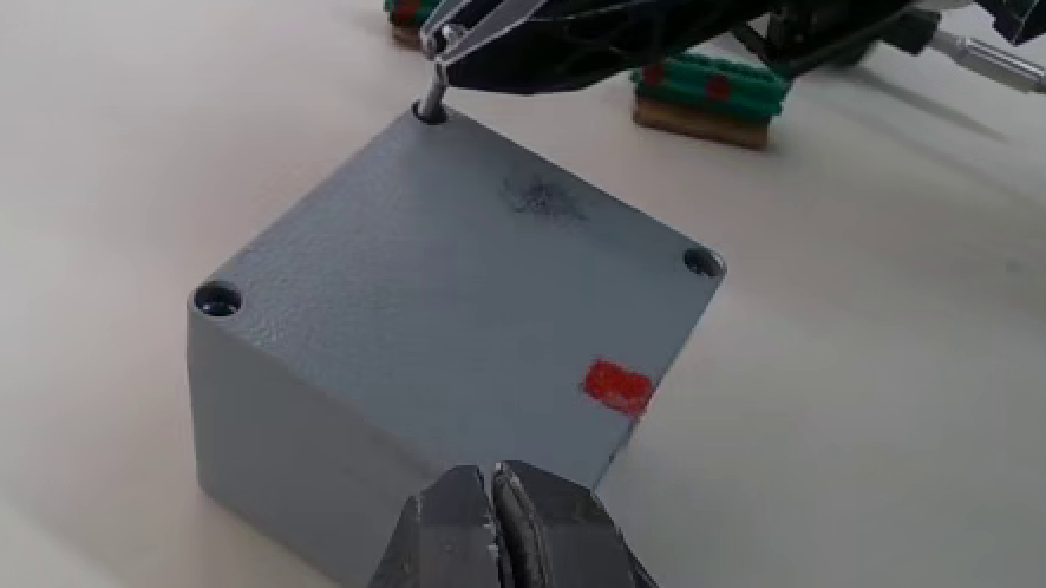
Prompt: Would you mind estimating how wide the box is? (Unit: centimetres)
Response: 7.0

Prompt: Range to the strips? (Unit: centimetres)
Response: 28.5

Prompt: Judging from the image, how far is the strips from the box? (Unit: centimetres)
Response: 18.2

Prompt: Estimate the distance from the camera to the box. (Unit: centimetres)
Response: 15.6

